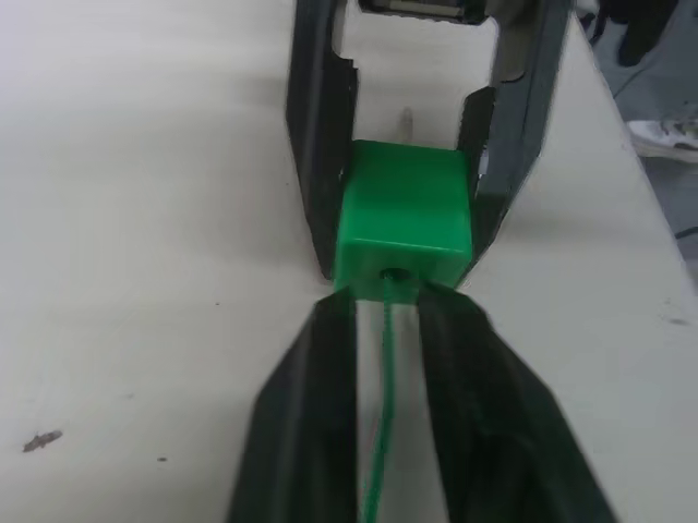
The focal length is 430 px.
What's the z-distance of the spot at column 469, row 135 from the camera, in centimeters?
9.4 centimeters.
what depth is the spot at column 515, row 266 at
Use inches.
4.4 inches.
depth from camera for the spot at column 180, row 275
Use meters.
0.103 meters.
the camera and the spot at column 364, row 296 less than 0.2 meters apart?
Yes.
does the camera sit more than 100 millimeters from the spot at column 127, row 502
No.
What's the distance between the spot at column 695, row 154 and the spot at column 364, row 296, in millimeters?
1221 millimeters.
